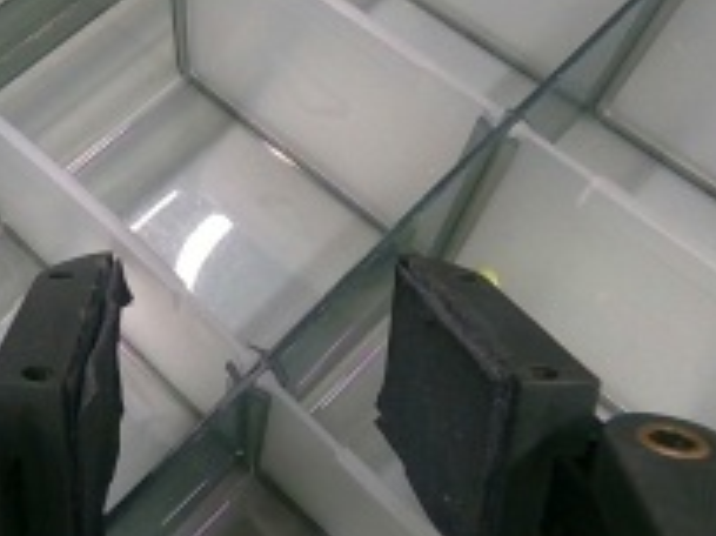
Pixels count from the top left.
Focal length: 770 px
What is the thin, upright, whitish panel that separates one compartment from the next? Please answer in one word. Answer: Divider
What's the distance between pixel (294,301) and the thin white divider at (340,481)? Use a full sentence. Answer: The distance separating pixel (294,301) and the thin white divider at (340,481) is roughly 5.4 cm.
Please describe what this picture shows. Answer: The picture shows two black gripper fingers positioned above a set of empty-looking compartments separated by transparent and whitish panels.
Pixel (61,361) or pixel (283,509): which one is farther away from the camera? Use a full sentence. Answer: Seen from the camera, of pixel (61,361) and pixel (283,509) the further one is pixel (283,509).
How far does the thin white divider at (340,481) lie from the point of view of this shot? Use a full sentence. Answer: The thin white divider at (340,481) is at a depth of 8.5 cm.
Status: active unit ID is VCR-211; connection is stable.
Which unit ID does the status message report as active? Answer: The status message reports VCR-211 as the active unit ID.
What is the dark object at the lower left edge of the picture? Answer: It is a black gripper finger.
